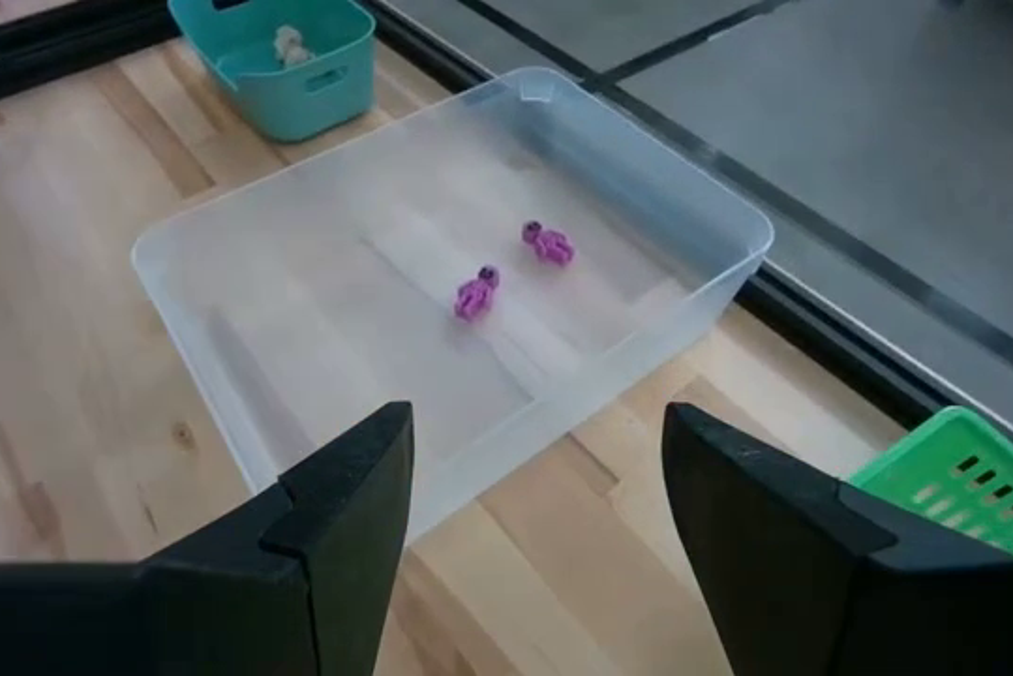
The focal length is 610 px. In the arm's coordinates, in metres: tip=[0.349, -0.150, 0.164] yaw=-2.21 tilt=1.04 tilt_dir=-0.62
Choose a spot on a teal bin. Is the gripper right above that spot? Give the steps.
Teal bin: at (295, 100)
Going straight down, the gripper lands at: (533, 651)
Error right in the picture ≈ -0.143 m
Error up in the picture ≈ 0.318 m
Picture right, in the arm's axes = (cos(yaw), sin(yaw)) = (cos(-2.21), sin(-2.21)) = (-0.597, -0.803)
Picture up, in the arm's axes = (-sin(yaw), cos(yaw)) = (0.803, -0.597)
Move = error right · picture right + error up · picture up = -0.143 · (-0.597, -0.803) + 0.318 · (0.803, -0.597) = (0.341, -0.075) m
Goal = tip + move = (0.349, -0.150) + (0.341, -0.075) = (0.690, -0.225) m
Distance to move = √(0.341² + (-0.075)²) = 0.349 m
Lined up (within 0.02 m)? 0.349 ≥ 0.02, so no
